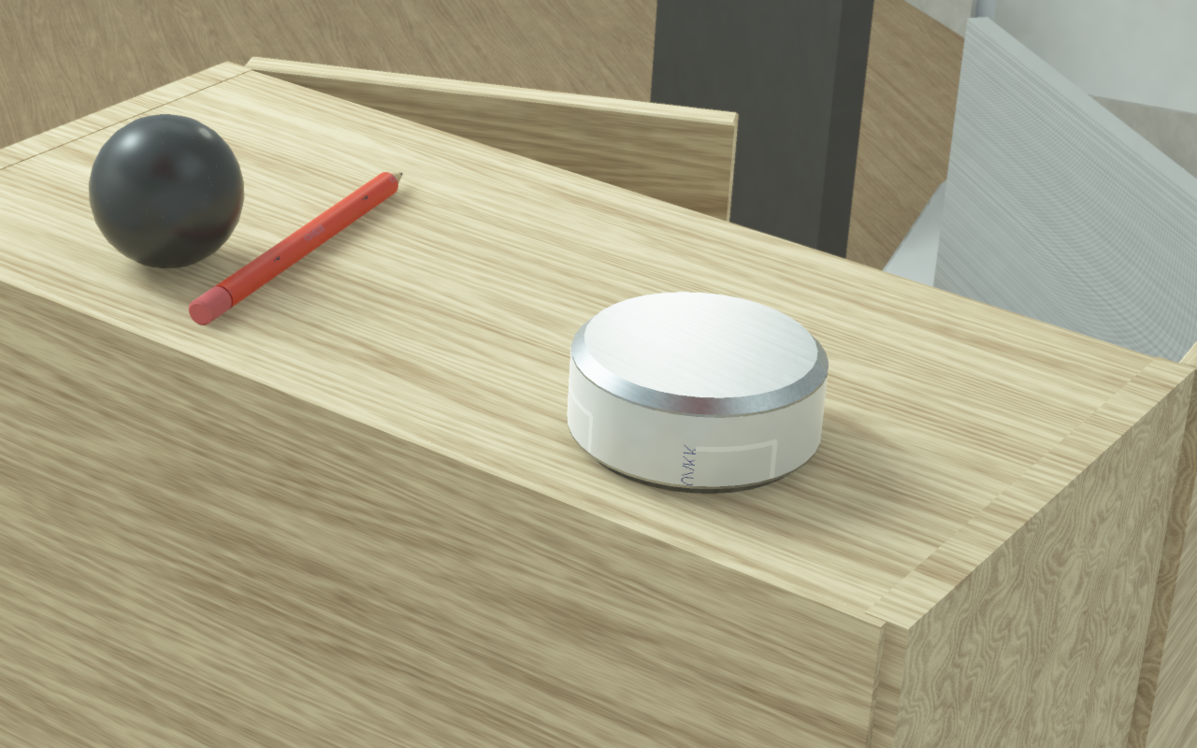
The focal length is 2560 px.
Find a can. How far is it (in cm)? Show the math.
Pixel: (697, 392)
Edge pixels: (569, 379), (823, 406)
Span in pixels = √((823 − 569)² + (406 − 379)²) = 255 px
True span ≈ 8.3 cm
Distance = focal length × true span ÷ span in pixels = 2560 × 8.3 ÷ 255 = 83.3 cm
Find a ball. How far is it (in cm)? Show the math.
Pixel: (166, 191)
Edge pixels: (89, 191), (243, 191)
Span in pixels = 243 − 89 = 154 px
True span ≈ 5.5 cm
Distance = focal length × true span ÷ span in pixels = 2560 × 5.5 ÷ 154 = 91.4 cm
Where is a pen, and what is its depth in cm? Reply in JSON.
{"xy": [292, 249], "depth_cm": 95.2}
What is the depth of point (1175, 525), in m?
0.95
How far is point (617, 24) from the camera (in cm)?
569.1
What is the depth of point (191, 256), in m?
0.93
